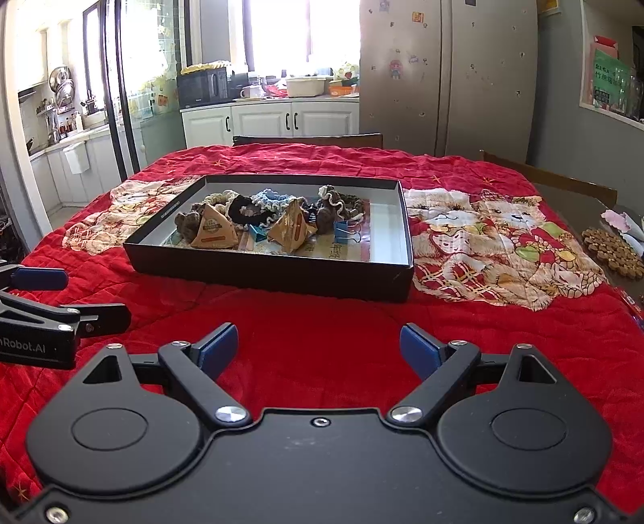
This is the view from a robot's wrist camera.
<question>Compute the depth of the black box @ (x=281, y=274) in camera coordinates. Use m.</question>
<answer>It's roughly 0.3 m from the lens.</answer>
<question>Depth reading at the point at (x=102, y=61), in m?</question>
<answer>I'd estimate 1.2 m.</answer>
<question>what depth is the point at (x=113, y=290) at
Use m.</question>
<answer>Looks like 0.3 m.</answer>
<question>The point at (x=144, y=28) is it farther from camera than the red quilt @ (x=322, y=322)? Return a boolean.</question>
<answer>true</answer>
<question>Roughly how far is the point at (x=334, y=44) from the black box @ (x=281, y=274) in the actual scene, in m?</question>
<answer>Somewhere around 2.2 m.</answer>
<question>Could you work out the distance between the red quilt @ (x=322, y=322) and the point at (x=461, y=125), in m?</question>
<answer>About 1.4 m, straight-line.</answer>
